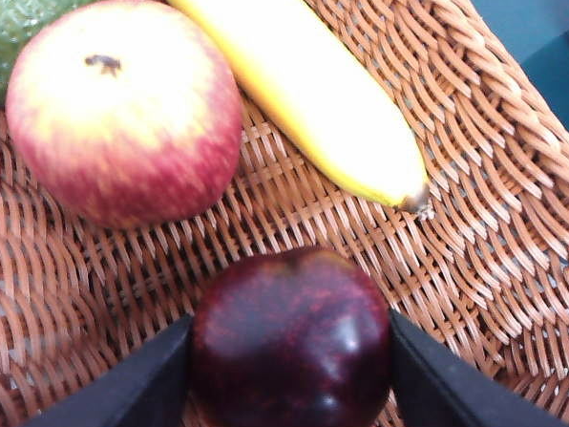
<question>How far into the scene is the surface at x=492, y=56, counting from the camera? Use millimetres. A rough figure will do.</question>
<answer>142</answer>
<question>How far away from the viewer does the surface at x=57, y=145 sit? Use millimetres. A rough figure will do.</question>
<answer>119</answer>
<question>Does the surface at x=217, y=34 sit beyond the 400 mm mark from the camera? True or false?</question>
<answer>false</answer>
